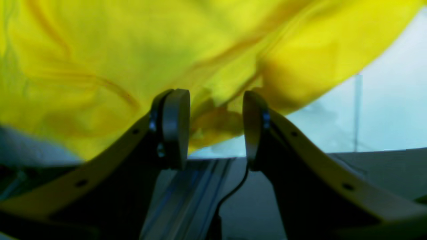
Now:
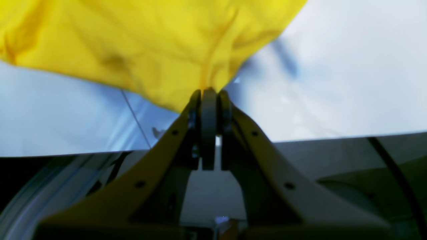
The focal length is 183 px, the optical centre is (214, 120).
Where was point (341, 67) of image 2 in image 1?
out of view
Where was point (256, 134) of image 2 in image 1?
on the gripper
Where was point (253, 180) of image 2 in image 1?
on the gripper
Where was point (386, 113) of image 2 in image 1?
out of view
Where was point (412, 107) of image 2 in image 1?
out of view
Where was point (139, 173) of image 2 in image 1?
on the gripper
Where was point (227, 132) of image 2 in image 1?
on the gripper
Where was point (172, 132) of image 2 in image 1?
on the gripper
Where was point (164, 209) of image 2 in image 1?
on the gripper
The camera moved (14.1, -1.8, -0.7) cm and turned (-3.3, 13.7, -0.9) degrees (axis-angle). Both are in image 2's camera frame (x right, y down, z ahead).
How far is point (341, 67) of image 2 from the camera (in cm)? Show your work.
Same point in image 1: out of view, so can't triangulate
Estimated depth ~ 12.8 cm
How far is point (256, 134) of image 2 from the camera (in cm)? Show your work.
Same point in image 1: it moves with the camera, so can't triangulate
Estimated depth ~ 8.3 cm
